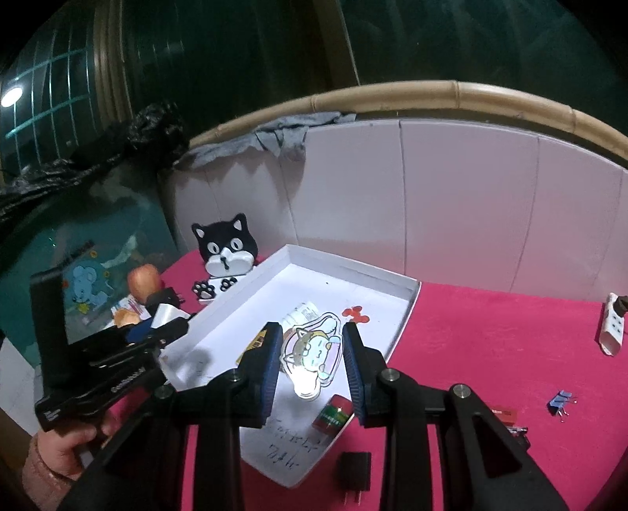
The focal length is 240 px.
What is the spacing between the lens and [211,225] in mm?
424

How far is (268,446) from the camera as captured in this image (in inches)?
7.82

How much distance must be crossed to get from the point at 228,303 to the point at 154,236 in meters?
0.33

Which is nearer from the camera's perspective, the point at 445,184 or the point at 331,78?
the point at 445,184

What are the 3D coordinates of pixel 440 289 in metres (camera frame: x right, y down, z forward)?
(0.206, 0.039, 0.344)

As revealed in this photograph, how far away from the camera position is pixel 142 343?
0.510ft

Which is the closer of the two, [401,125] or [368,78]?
[401,125]

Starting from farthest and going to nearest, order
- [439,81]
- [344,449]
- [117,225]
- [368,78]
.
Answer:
[117,225]
[368,78]
[439,81]
[344,449]

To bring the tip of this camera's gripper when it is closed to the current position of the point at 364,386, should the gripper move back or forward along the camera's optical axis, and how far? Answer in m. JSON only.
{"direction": "back", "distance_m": 0.056}

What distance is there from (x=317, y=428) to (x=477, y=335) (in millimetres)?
233

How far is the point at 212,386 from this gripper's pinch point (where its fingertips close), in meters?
0.07

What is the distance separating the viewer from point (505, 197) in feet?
0.77

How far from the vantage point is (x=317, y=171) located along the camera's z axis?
349mm

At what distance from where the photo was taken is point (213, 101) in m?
0.45

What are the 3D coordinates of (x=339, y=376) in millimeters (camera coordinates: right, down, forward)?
(33, 131, 261)

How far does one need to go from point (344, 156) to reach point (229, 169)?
232 mm

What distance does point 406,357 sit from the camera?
26.4 cm

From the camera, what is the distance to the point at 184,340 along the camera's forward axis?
30.5 cm

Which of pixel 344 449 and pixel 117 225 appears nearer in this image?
pixel 344 449

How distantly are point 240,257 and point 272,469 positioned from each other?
14.11 inches

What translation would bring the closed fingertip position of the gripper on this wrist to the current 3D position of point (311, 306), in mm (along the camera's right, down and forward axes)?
(-1, 18, 182)

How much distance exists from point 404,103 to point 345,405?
0.38 metres

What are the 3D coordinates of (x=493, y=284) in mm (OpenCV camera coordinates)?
(292, 31, 303)

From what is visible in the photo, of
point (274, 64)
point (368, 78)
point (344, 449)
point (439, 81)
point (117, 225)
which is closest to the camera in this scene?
point (344, 449)

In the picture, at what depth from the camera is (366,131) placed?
281 millimetres

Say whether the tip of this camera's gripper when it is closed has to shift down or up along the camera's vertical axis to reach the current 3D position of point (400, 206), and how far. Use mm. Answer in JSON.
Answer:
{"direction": "up", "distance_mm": 120}

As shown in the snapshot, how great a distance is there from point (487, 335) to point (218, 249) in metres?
0.48
